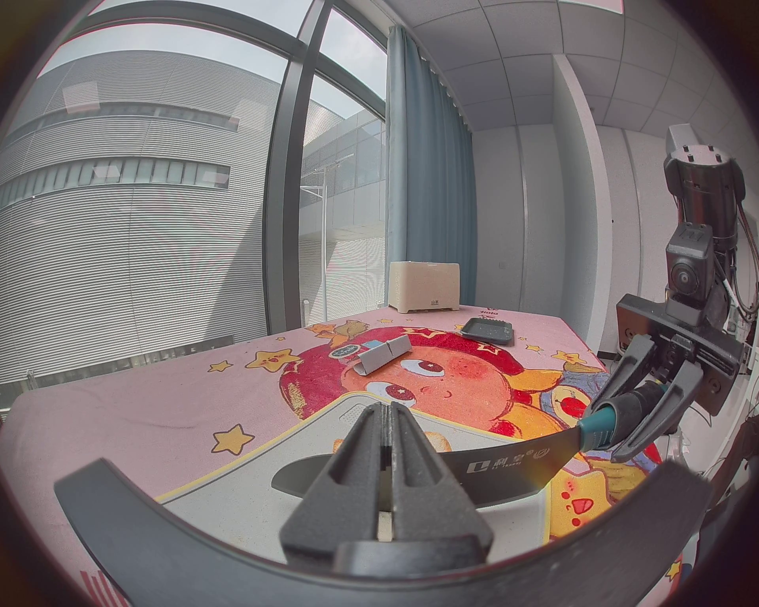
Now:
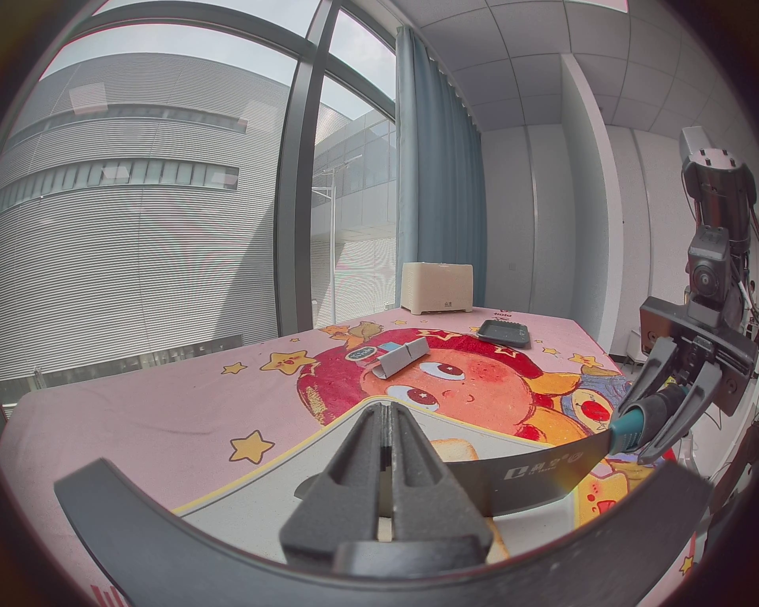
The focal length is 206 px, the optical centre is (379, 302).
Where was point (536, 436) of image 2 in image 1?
[511, 432]
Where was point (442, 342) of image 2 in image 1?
[425, 339]
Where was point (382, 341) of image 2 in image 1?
[366, 339]
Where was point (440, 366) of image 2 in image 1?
[421, 363]
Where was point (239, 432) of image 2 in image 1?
[222, 426]
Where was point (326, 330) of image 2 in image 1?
[312, 329]
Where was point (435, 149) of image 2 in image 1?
[424, 149]
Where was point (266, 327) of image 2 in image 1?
[257, 327]
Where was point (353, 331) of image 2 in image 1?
[339, 330]
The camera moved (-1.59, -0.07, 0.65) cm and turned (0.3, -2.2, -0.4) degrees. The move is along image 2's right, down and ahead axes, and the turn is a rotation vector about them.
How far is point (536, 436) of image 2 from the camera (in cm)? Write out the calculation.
In image 1: (511, 432)
Lens distortion: too large to triangulate
Estimated depth ≈ 13.6 cm
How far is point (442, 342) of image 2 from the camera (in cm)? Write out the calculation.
In image 1: (425, 339)
Lens distortion: small
Corrected for the turn = (425, 339) rotated by (-0.3, 2.2, 0.4) degrees = (433, 341)
Shift in x = 433 − 442 = -9 px, too small to triangulate
Estimated depth ≈ 39.1 cm
